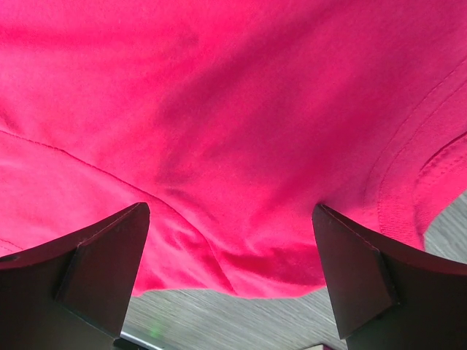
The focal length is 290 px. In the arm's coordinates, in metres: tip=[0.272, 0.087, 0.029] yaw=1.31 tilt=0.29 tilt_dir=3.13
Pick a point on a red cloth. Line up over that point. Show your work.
Red cloth: pixel (234, 114)
Going straight down, the gripper lands at: (231, 193)
Gap right in the image ~ 0.001 m
Gap up in the image ~ 0.047 m
Image right, in the arm's axes = (cos(yaw), sin(yaw)) = (cos(1.31), sin(1.31)) = (0.258, 0.966)
Image up, in the arm's axes = (-sin(yaw), cos(yaw)) = (-0.966, 0.258)
Move = gap right * image right + gap up * image up = 0.001 * (0.258, 0.966) + 0.047 * (-0.966, 0.258) = (-0.045, 0.013) m
Target = tip + move = (0.272, 0.087) + (-0.045, 0.013) = (0.227, 0.100) m
Distance to move = sqrt((-0.045)**2 + 0.013**2) = 0.047 m
Lined up before the move (within 0.02 m)? 0.047 >= 0.02, so no
